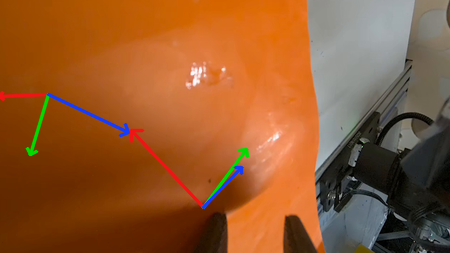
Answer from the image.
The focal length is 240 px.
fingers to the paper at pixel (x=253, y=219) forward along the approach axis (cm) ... 0.9
